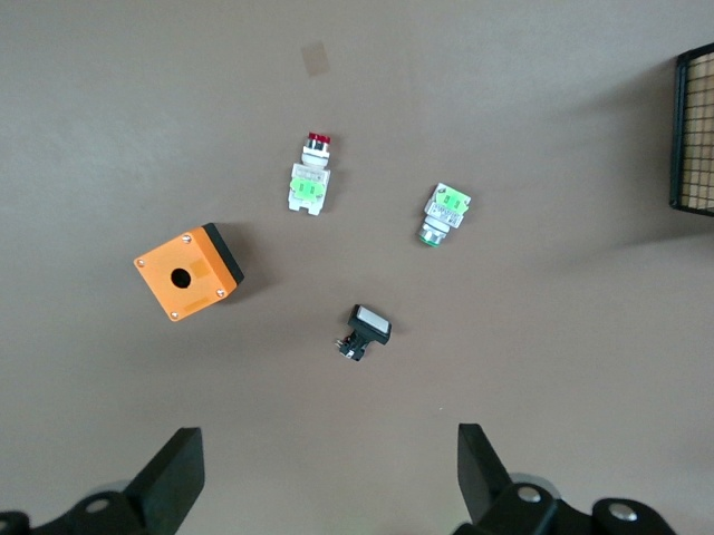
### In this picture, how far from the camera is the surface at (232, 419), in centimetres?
56.7 cm

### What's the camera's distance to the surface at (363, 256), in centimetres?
49.9 cm

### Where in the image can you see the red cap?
(319, 138)

